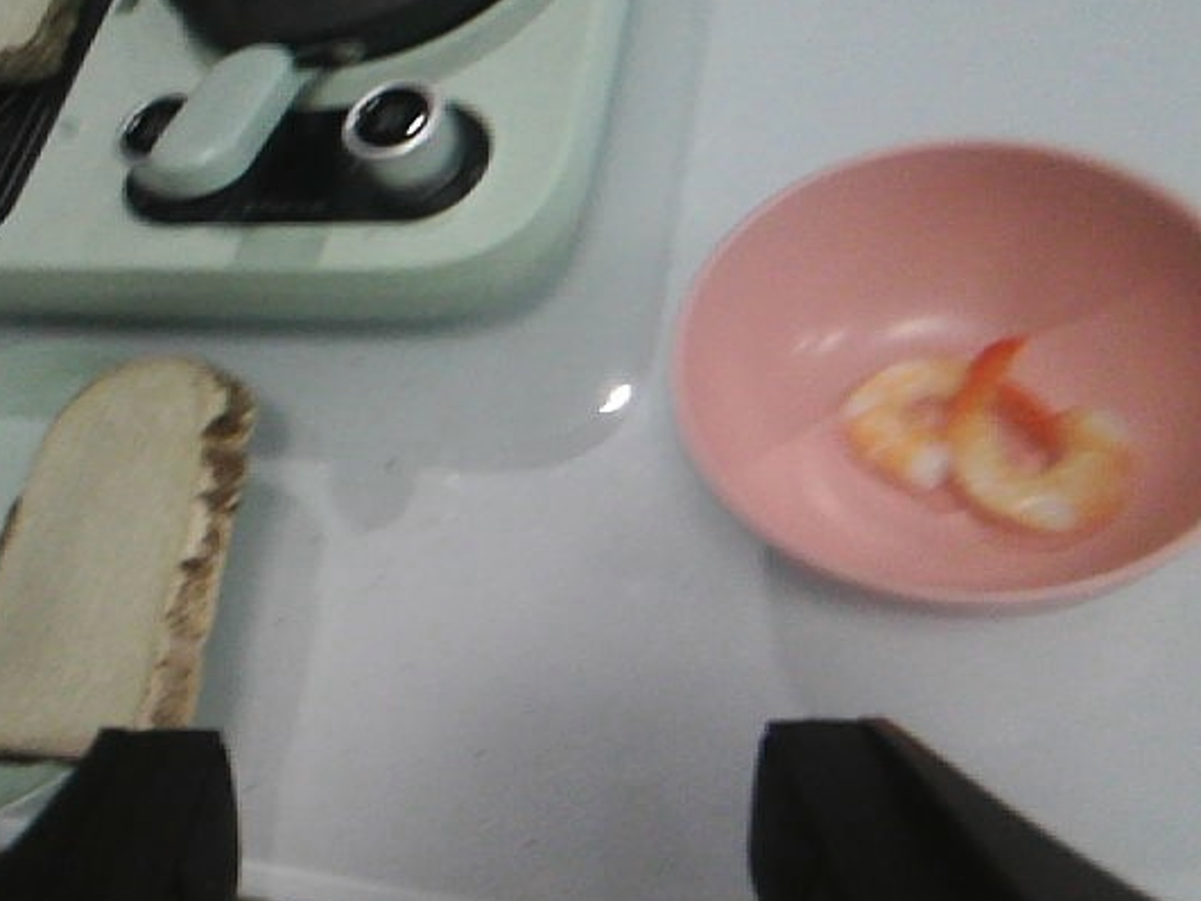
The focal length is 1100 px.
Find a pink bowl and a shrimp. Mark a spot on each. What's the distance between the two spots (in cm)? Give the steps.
Pink bowl: at (953, 247), depth: about 30.5 cm
Shrimp: at (1077, 487), depth: about 28.1 cm
Difference in the image plane: about 6.9 cm
Depth difference = 30.5 - 28.1 = 2.4 cm
Total distance = sqrt(difference in the image plane^2 + depth difference^2) = sqrt(6.9^2 + 2.4^2) = 7.3 cm
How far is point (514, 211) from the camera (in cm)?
32.7
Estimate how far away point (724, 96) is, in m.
0.396
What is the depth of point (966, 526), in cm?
29.2
